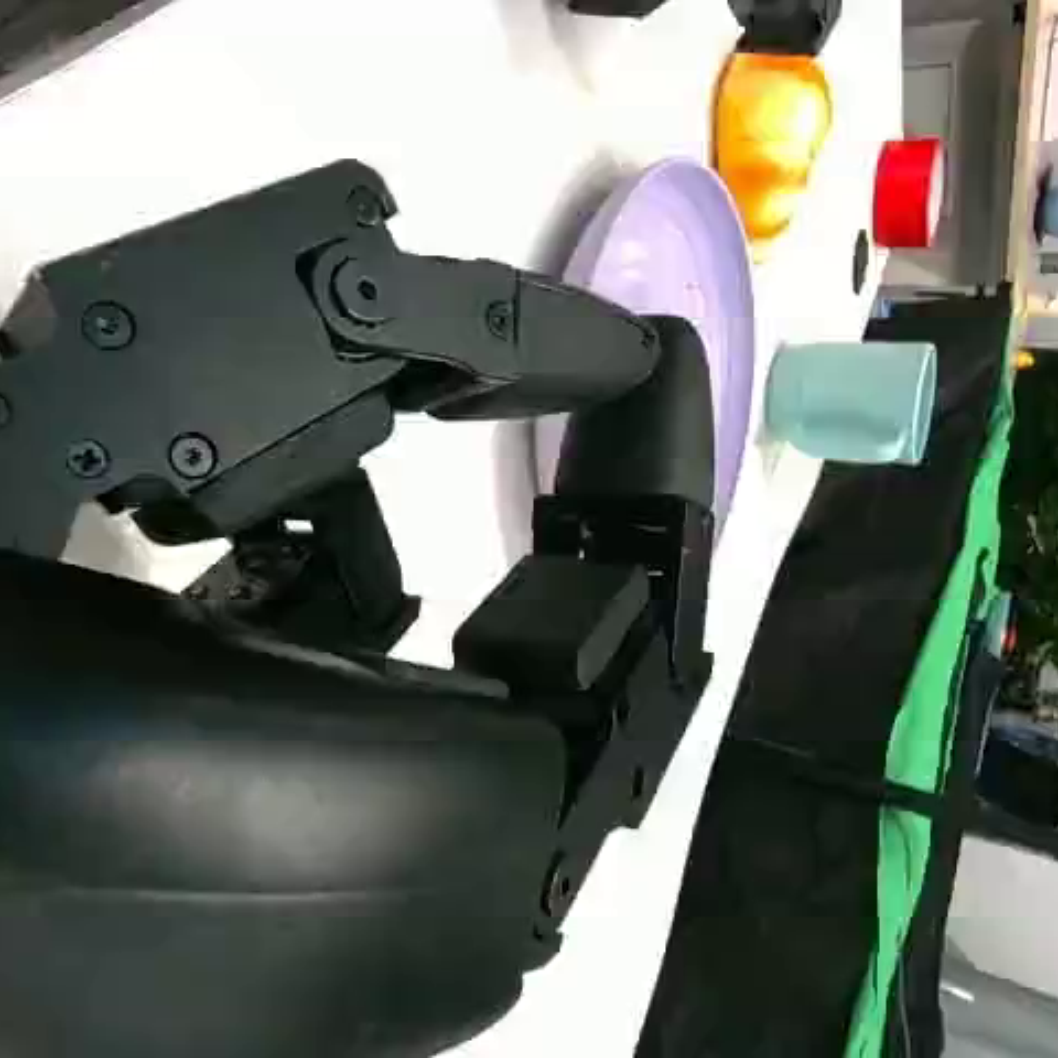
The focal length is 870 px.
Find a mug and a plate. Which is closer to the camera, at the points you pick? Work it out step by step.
Mug: pixel (854, 402), depth ≈ 53.4 cm
Plate: pixel (699, 252), depth ≈ 40.1 cm
Compare the depths: 40.1 < 53.4
Answer: plate
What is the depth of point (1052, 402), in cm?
377.4
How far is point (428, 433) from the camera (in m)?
0.276
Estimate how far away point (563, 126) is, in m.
0.313
